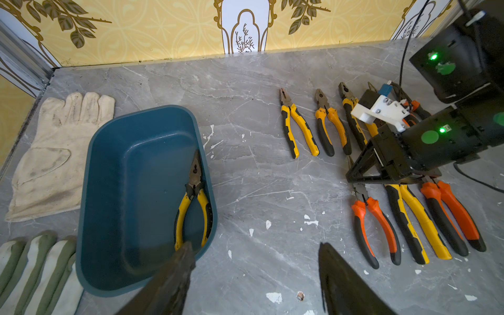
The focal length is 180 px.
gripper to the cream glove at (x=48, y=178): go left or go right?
left
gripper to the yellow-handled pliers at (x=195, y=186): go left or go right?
left
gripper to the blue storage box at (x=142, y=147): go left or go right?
left
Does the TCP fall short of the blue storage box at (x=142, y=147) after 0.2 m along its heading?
yes
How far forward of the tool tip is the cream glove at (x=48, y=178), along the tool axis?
19.0 cm
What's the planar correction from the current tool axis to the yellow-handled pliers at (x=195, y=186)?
9.6 cm left, then 9.0 cm down
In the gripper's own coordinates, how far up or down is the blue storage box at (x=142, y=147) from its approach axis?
5.5 cm down
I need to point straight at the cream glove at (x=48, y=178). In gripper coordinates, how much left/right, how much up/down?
35.7 cm left, then 8.8 cm down
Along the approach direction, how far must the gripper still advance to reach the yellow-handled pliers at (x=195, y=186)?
17.3 cm
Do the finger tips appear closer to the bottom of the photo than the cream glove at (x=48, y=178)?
yes
